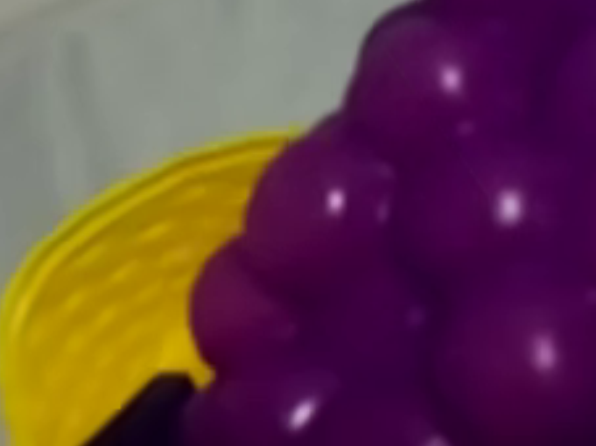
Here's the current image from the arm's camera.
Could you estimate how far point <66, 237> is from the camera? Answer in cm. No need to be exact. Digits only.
41
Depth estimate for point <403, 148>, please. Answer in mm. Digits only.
108
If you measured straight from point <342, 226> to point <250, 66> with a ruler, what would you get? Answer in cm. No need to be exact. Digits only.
45
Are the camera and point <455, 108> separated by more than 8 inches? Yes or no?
No.
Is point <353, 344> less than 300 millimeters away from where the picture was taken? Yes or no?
Yes.
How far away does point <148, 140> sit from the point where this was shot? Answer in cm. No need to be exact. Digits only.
55
